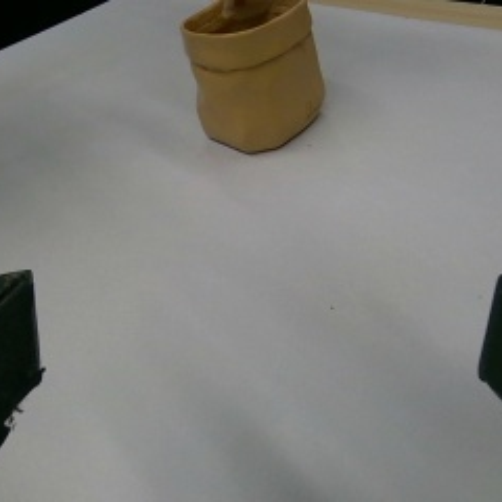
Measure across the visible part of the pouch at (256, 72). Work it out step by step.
Physical size ≈ 7.6 cm
Endpoints: (197, 84), (318, 61)
Size in the image = sqrt((318 - 197)^2 + (84 - 61)^2) = 123 px
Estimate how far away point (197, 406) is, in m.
0.182
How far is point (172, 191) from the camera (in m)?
0.284
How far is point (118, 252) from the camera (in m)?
0.255
